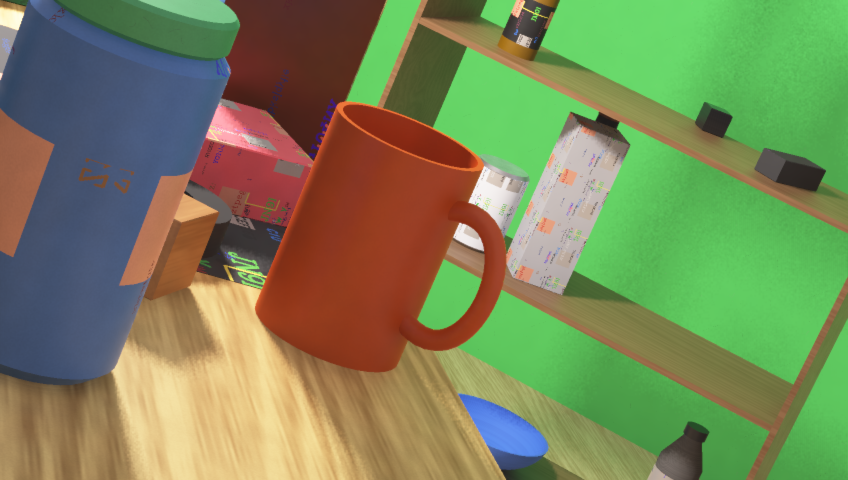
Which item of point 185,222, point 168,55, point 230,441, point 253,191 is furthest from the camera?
point 253,191

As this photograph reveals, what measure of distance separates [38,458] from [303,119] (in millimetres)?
462

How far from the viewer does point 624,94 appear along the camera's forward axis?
232.0cm

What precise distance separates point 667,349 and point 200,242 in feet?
4.89

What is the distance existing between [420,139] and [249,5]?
0.22m

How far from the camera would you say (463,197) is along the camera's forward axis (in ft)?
2.72

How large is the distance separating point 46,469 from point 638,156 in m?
2.86

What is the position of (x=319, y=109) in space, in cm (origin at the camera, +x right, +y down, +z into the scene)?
(-6.1, -7.6, 106.6)

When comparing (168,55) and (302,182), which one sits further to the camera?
(302,182)

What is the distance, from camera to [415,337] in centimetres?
83.6

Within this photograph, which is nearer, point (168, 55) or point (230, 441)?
point (168, 55)

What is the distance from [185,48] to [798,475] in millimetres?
2888

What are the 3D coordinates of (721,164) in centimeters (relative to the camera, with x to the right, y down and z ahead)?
(34.4, -8.7, 212.9)

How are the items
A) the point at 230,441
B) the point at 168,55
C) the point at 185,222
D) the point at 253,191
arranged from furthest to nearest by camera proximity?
the point at 253,191, the point at 185,222, the point at 230,441, the point at 168,55

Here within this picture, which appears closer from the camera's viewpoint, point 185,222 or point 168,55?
point 168,55

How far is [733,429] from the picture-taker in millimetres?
3426

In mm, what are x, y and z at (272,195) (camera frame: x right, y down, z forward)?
(-81, -24, 984)

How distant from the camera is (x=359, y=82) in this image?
3.62m

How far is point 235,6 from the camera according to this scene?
1053 mm

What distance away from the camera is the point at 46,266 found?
0.67 metres

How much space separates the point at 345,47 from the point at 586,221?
124.2 cm

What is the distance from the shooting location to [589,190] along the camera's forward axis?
2258 mm

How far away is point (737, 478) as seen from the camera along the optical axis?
3.43 metres
